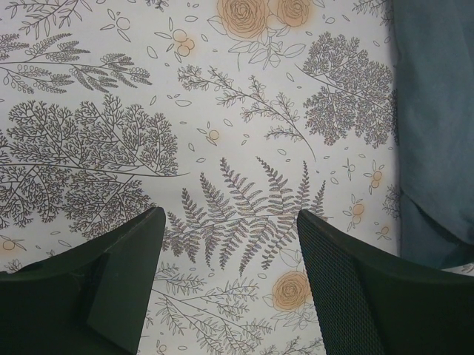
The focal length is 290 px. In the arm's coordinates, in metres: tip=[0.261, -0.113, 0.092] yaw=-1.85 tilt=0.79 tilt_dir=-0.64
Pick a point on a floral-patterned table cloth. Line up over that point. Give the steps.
Floral-patterned table cloth: pixel (235, 115)
Spot straight below the gripper: (196, 189)
Error right in the image ≈ 0.031 m
Error up in the image ≈ 0.057 m
Image right, in the arm's axes = (cos(yaw), sin(yaw)) = (cos(-1.85), sin(-1.85)) = (-0.276, -0.961)
Image up, in the arm's axes = (-sin(yaw), cos(yaw)) = (0.961, -0.276)
Move = error right × image right + error up × image up = 0.031 × (-0.276, -0.961) + 0.057 × (0.961, -0.276) = (0.046, -0.046) m
Goal = tip + move = (0.261, -0.113) + (0.046, -0.046) = (0.307, -0.159) m
Distance to move = √(0.046² + (-0.046)²) = 0.065 m
Already lined up (within 0.02 m)? 0.065 ≥ 0.02, so no
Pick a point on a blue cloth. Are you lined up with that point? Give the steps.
Blue cloth: pixel (433, 29)
Spot straight below the gripper: (196, 189)
Error right in the image ≈ 0.191 m
Error up in the image ≈ 0.126 m
Image right, in the arm's axes = (cos(yaw), sin(yaw)) = (cos(-1.85), sin(-1.85)) = (-0.276, -0.961)
Image up, in the arm's axes = (-sin(yaw), cos(yaw)) = (0.961, -0.276)
Move = error right × image right + error up × image up = 0.191 × (-0.276, -0.961) + 0.126 × (0.961, -0.276) = (0.068, -0.218) m
Goal = tip + move = (0.261, -0.113) + (0.068, -0.218) = (0.329, -0.331) m
Distance to move = √(0.068² + (-0.218)²) = 0.228 m
Lined up (within 0.02 m)? 0.228 ≥ 0.02, so no
